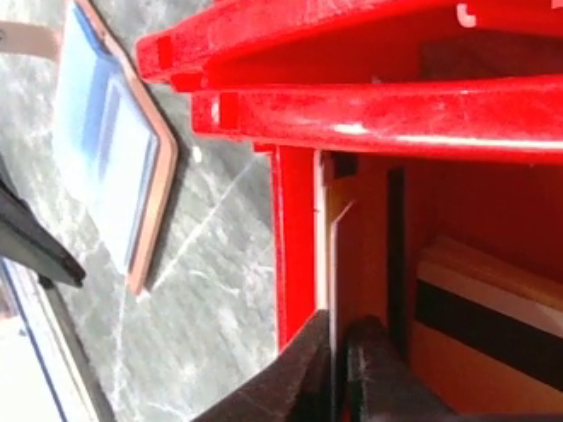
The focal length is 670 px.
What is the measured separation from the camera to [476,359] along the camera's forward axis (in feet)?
0.56

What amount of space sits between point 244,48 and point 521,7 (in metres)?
0.06

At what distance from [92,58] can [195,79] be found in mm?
241

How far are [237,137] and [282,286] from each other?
67 mm

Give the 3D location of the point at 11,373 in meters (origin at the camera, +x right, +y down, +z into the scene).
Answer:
(-0.263, 0.160, 0.687)

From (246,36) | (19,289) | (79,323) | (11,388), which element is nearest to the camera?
(246,36)

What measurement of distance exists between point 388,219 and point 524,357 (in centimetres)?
4.9

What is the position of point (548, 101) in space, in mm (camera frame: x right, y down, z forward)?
(30, -12, 74)

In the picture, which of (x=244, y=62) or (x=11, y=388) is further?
(x=11, y=388)

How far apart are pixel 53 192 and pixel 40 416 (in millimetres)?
228

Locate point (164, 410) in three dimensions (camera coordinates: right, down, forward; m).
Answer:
(-0.065, 0.112, 0.382)

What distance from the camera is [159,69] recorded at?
0.15m

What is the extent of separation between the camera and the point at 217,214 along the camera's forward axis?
307mm

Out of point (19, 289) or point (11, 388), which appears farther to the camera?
point (11, 388)

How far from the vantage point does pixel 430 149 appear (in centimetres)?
9.1

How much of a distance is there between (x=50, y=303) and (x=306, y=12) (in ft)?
1.63

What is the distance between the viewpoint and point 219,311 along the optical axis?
1.036 ft

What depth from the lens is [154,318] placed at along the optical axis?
0.38 metres

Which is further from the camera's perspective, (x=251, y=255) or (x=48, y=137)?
(x=48, y=137)

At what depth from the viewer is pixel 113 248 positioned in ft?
1.28

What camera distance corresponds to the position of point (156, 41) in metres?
0.15

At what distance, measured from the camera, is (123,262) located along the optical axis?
379 mm

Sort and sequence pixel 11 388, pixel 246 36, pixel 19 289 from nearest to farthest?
pixel 246 36, pixel 19 289, pixel 11 388
